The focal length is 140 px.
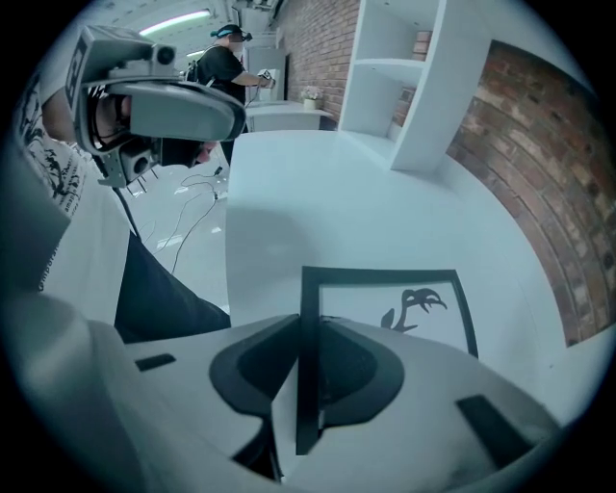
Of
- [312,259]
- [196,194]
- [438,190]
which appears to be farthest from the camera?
[196,194]

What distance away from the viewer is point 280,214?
0.612 feet

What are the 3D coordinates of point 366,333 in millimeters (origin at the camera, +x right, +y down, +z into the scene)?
(33, 51, 71)

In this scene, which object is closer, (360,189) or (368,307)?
(368,307)

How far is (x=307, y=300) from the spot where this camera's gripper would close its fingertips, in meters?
0.026

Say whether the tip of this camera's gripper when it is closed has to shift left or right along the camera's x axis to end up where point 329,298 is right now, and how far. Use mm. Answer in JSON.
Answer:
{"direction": "right", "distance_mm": 27}

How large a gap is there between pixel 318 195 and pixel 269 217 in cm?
8.4

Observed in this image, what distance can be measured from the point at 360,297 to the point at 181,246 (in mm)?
1408

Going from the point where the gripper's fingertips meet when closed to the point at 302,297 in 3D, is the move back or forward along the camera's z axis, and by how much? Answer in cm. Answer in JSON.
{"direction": "forward", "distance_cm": 2.2}

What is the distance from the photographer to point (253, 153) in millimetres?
293

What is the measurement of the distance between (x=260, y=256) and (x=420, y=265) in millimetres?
196

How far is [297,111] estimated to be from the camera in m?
0.830

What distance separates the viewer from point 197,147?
10.0 cm

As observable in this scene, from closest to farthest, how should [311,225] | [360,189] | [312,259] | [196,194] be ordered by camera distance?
[312,259]
[311,225]
[360,189]
[196,194]

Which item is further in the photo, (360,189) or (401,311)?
(360,189)

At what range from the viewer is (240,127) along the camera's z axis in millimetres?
74

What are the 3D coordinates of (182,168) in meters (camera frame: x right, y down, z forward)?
(-1.907, -1.133, 1.647)

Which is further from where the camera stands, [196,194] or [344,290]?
[196,194]

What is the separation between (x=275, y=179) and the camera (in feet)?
0.766

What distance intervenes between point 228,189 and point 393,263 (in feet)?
0.861

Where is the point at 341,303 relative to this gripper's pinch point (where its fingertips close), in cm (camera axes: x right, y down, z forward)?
(3.8, 0.4, 2.2)

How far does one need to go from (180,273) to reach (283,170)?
1166 millimetres

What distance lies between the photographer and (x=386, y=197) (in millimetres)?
234

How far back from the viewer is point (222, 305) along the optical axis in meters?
0.812

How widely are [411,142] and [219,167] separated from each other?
2076 mm

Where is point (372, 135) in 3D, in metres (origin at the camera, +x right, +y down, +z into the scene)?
(0.255, -0.425, 0.464)

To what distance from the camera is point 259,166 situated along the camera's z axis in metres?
0.258
